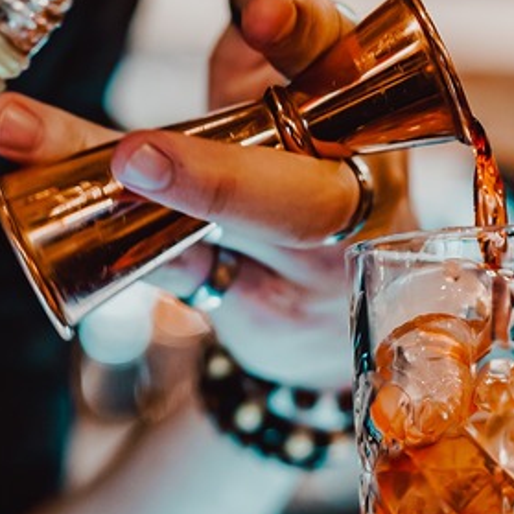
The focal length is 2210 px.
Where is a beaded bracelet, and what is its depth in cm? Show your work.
Pixel: (273, 411)
Opposite edges: (199, 380), (347, 439)
Span in pixels = sqrt((347 - 199)^2 + (439 - 380)^2) = 159 px
Real span ≈ 5.4 cm
Distance from the camera = focal length * real span / span in pixels = 2210 * 5.4 / 159 = 75.1 cm
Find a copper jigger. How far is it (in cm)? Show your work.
Pixel: (292, 116)
Opposite edges: (19, 260), (446, 54)
Span in pixels = sqrt((446 - 19)^2 + (260 - 54)^2) = 474 px
Real span ≈ 11.7 cm
Distance from the camera = focal length * real span / span in pixels = 2210 * 11.7 / 474 = 54.6 cm
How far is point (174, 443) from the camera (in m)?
0.812
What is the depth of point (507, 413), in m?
0.505
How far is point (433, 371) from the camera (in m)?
0.516
